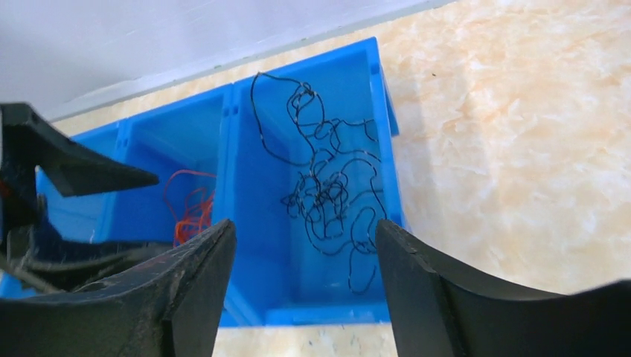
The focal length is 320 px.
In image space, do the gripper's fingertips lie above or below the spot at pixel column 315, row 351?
above
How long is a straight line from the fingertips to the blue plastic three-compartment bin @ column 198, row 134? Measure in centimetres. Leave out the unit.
30.1
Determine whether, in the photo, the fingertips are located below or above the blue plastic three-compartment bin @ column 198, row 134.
below
